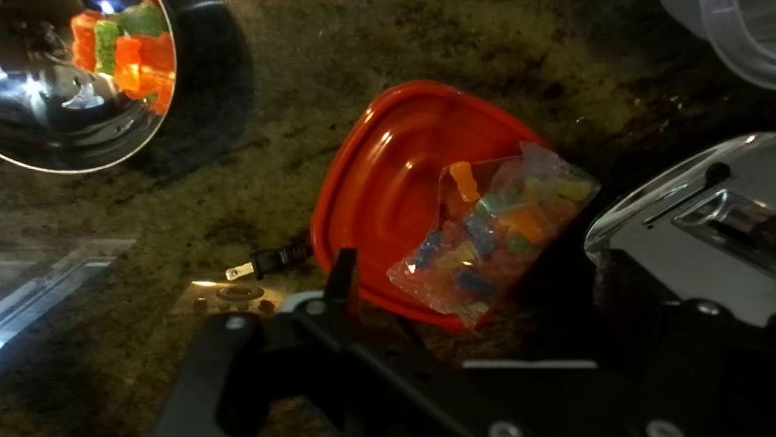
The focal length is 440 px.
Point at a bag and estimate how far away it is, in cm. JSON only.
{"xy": [491, 231], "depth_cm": 28.4}
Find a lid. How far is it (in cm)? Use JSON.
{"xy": [388, 164], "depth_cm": 29.0}
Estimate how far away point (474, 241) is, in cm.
28.7
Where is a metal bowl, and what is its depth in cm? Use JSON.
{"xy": [85, 130], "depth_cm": 23.4}
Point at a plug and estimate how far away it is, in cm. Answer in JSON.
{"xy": [270, 261], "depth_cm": 29.5}
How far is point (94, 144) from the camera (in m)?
0.231
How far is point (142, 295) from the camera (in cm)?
32.0
